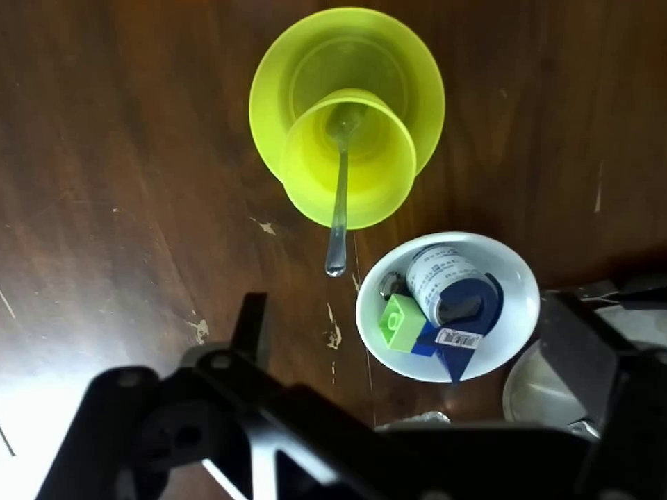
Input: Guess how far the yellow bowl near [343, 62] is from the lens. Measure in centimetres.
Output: 34.6
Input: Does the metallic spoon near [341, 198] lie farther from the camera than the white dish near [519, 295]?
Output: No.
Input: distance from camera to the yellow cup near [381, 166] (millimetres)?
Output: 348
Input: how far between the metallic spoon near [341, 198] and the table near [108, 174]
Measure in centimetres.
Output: 19.9
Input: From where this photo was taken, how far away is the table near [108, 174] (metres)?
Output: 0.397
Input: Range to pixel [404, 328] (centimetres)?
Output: 38.7
